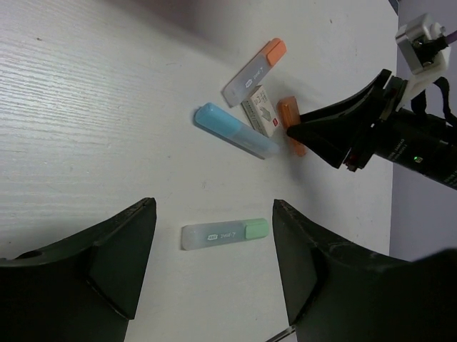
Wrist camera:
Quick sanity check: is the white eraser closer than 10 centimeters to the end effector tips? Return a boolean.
False

